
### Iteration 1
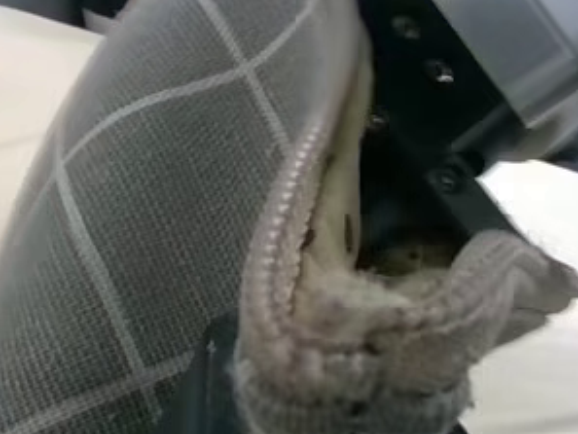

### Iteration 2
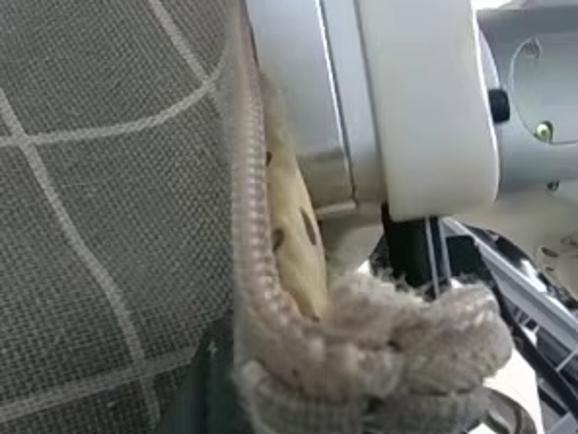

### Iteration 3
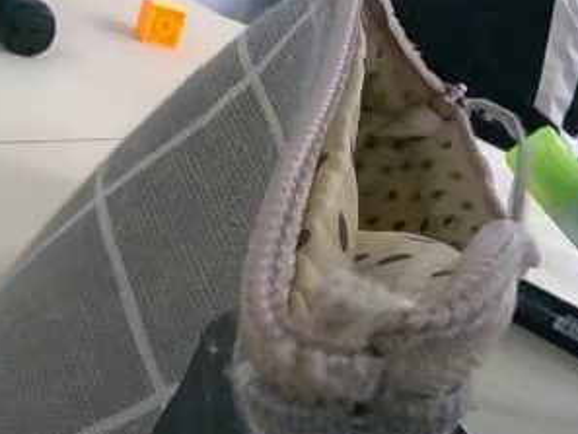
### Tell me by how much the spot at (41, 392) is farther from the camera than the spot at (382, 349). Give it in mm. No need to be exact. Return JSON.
{"answer_mm": 67}

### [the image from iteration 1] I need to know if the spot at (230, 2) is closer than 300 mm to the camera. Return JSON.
{"answer": true}

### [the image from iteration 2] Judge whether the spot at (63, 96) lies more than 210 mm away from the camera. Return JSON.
{"answer": false}

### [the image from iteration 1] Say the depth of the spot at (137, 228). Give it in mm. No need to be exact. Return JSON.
{"answer_mm": 106}

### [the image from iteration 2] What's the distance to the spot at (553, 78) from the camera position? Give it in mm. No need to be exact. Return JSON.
{"answer_mm": 167}

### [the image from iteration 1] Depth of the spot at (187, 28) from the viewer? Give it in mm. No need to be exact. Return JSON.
{"answer_mm": 127}

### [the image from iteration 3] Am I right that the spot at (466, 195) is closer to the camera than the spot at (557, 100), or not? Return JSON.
{"answer": true}

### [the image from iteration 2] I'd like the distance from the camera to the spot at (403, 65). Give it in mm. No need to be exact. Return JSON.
{"answer_mm": 101}

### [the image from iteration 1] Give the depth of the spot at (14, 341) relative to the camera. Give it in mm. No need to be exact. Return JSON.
{"answer_mm": 101}

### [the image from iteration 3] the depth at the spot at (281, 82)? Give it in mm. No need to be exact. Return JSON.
{"answer_mm": 137}

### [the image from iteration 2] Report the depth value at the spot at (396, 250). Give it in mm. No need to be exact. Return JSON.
{"answer_mm": 117}

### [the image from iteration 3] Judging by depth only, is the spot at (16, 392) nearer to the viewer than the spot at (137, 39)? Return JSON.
{"answer": true}

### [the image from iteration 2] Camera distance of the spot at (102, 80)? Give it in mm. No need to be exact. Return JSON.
{"answer_mm": 127}

